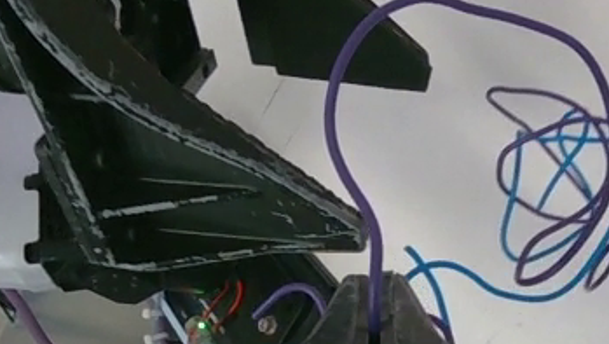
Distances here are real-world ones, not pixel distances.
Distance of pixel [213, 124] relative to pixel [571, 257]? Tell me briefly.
Approximately 24 centimeters.
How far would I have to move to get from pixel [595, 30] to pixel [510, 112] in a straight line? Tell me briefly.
About 6 centimeters.
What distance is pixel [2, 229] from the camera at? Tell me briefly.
About 47 centimeters.
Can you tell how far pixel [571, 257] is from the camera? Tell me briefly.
Maybe 38 centimeters.
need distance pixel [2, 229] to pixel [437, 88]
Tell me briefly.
Straight line: 28 centimeters.
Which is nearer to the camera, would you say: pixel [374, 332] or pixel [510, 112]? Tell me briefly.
Closer: pixel [374, 332]
